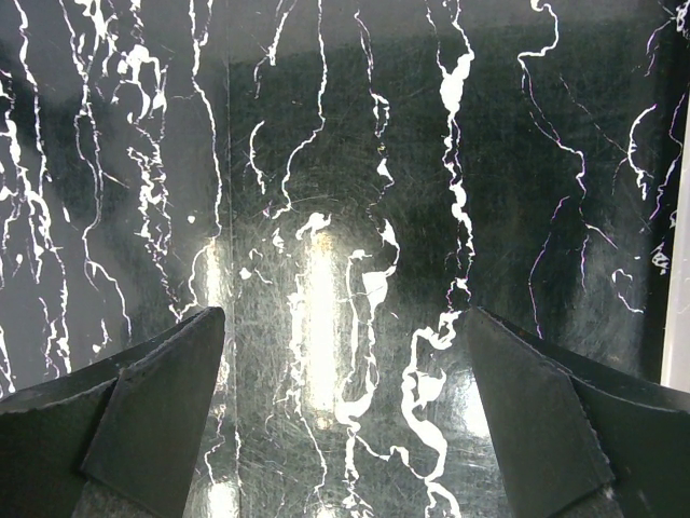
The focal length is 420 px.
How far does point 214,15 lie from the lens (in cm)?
23.7

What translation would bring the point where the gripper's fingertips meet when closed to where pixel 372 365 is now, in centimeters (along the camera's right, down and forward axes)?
(1.5, 3.8, 8.8)

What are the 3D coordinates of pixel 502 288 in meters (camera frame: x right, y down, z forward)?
(0.077, 0.013, 0.211)

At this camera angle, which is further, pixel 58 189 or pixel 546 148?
pixel 58 189

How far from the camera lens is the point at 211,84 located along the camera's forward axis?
9.57 inches

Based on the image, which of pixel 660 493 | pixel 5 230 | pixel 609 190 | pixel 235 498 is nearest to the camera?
pixel 660 493

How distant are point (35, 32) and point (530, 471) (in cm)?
36.6

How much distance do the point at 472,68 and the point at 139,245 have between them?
8.84 inches

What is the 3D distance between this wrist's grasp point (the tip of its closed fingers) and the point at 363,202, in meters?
0.093

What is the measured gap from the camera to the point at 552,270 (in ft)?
0.667

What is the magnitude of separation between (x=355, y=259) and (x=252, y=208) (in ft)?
0.223

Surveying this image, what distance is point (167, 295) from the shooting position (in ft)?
0.895

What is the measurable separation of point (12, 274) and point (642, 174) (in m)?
0.406

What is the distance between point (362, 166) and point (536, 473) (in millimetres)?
166

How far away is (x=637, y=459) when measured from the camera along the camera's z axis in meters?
0.062

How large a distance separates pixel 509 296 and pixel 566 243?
0.120 ft

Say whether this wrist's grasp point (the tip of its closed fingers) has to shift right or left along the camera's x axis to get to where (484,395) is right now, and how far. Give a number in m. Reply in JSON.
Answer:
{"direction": "right", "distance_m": 0.044}

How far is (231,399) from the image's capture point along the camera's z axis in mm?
269

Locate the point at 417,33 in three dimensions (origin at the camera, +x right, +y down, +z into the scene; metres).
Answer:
(0.034, -0.113, 0.207)

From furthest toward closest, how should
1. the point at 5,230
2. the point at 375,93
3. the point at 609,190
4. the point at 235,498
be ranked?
1. the point at 5,230
2. the point at 235,498
3. the point at 375,93
4. the point at 609,190

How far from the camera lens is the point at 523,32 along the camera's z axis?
0.634 ft

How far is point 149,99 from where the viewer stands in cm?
25.7

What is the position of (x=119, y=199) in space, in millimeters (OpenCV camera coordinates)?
(-150, -42, 274)

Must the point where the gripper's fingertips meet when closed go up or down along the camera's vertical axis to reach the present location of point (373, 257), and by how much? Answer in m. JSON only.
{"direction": "up", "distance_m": 0.023}

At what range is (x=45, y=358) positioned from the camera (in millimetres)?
314

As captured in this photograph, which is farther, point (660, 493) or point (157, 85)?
point (157, 85)

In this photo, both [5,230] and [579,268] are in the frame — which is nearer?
[579,268]
